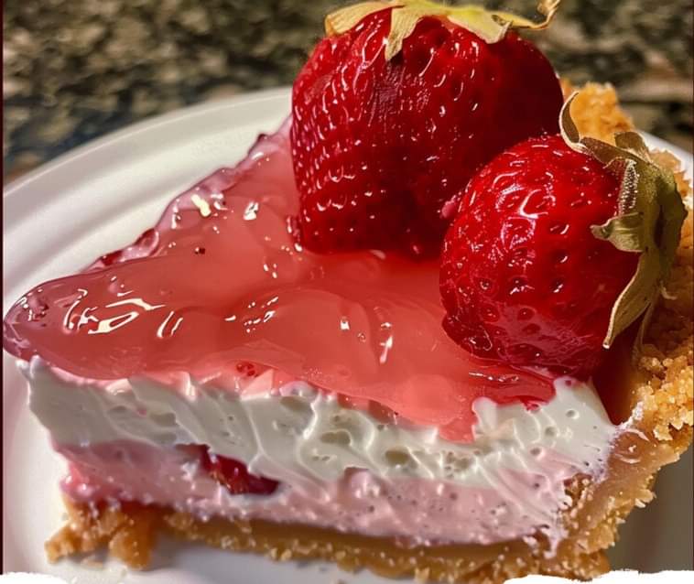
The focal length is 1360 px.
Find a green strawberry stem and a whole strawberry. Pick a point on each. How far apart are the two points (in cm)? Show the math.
Green strawberry stem: pixel (634, 221), depth ≈ 18.5 cm
Whole strawberry: pixel (558, 250), depth ≈ 18.7 cm
Gap in the image plane ≈ 1.1 cm
Depth gap = 18.7 - 18.5 = 0.2 cm
Straight-line distance = √(gap in the image plane² + depth gap²) = √(1.1² + 0.2²) = 1.1 cm
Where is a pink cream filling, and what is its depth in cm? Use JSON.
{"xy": [319, 500], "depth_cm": 23.1}
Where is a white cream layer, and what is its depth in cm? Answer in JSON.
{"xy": [344, 442], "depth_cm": 21.7}
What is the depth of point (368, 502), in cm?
22.9
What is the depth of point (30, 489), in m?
0.242
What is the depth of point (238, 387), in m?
0.211
